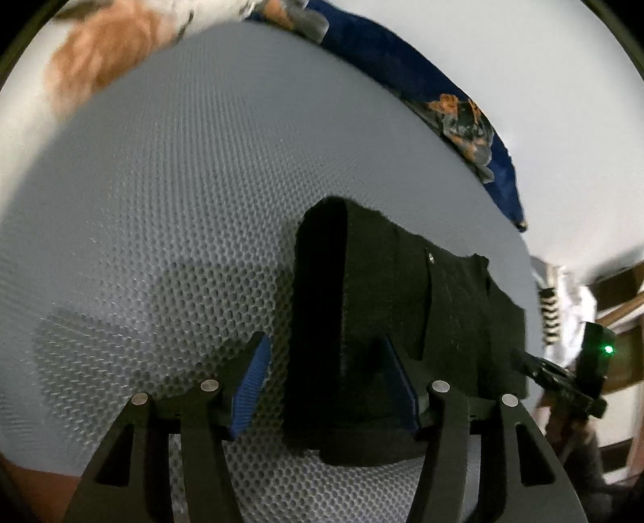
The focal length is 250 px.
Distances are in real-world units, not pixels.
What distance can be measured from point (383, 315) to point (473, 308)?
17.5 cm

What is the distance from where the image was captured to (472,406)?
65 mm

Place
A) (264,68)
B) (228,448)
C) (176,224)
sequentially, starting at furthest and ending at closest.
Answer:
(264,68)
(176,224)
(228,448)

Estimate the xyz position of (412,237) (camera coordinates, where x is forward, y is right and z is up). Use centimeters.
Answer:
(17.8, 6.7, 1.8)

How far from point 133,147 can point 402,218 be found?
25.9cm

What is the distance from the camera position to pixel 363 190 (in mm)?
236

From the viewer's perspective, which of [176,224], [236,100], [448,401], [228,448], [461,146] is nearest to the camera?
[448,401]

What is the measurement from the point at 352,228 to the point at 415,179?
0.748 feet

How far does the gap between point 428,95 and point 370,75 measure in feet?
0.402

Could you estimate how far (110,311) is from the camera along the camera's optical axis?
3.74 inches

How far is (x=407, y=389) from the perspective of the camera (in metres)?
0.075

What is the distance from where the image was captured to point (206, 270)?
0.134m

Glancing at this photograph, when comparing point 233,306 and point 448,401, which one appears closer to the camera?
point 448,401

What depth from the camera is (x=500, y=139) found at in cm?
47.1

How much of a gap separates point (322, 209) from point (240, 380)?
0.106 m

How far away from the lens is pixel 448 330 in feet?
0.607

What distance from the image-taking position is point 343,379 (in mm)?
107

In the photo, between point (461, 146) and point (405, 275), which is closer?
point (405, 275)

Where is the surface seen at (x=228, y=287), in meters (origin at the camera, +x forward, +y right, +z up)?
(0.139, -0.055, -0.015)

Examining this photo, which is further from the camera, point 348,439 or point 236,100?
point 236,100

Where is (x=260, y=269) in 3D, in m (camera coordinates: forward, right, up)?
(0.154, -0.038, -0.005)

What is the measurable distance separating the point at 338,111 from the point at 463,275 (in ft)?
0.800

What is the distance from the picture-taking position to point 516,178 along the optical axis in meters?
0.571
